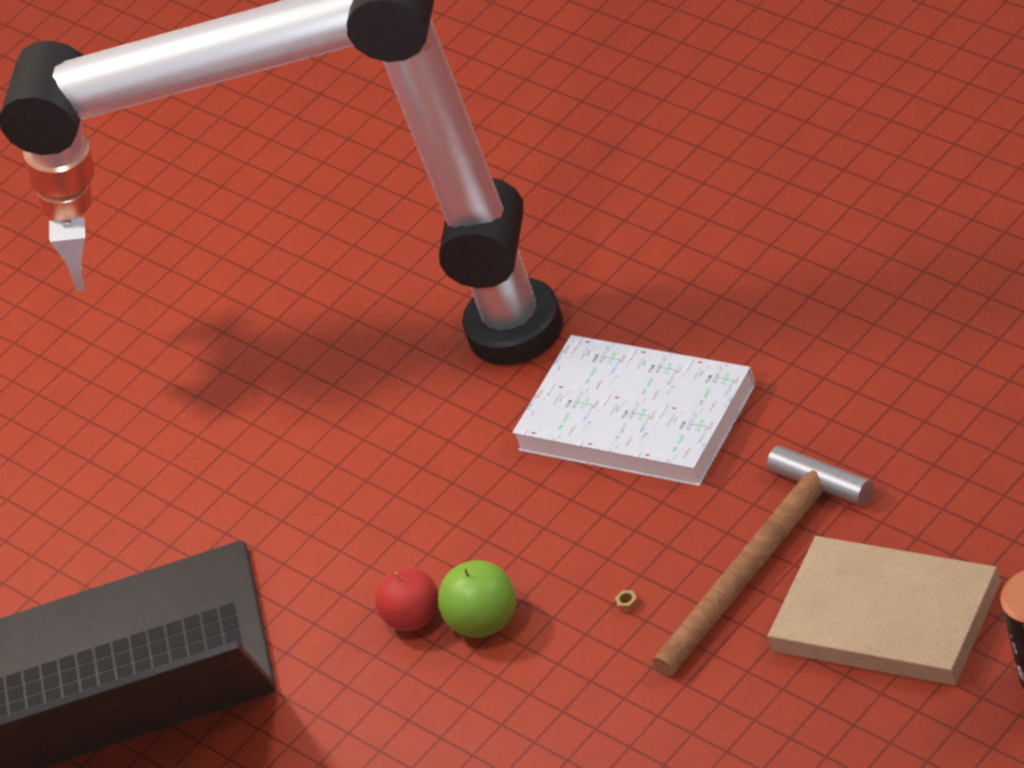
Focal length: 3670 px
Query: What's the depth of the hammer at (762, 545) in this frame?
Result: 357cm
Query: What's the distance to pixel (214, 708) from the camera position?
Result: 362cm
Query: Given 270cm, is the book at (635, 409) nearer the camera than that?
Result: No
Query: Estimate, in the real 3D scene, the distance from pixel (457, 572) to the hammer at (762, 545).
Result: 30cm
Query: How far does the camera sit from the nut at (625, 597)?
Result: 360cm
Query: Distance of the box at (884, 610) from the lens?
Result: 348cm
